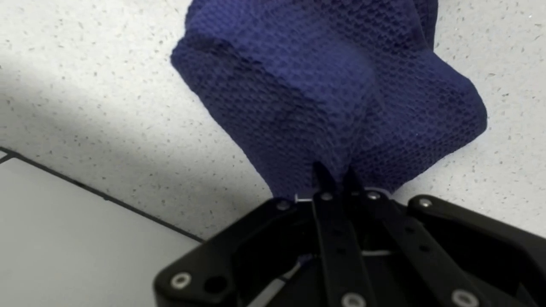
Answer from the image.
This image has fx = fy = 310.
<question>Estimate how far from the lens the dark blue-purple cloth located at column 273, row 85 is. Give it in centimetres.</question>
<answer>14.4 centimetres.</answer>
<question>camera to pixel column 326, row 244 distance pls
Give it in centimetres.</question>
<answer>8.9 centimetres.</answer>
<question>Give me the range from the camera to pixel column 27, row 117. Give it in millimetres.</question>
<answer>248 millimetres.</answer>
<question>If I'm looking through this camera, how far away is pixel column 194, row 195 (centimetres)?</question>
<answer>27.2 centimetres.</answer>
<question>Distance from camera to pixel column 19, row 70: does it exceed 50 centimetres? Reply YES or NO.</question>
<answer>NO.</answer>
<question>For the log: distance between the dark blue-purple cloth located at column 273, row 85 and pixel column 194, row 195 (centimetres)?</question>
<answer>16.2 centimetres.</answer>
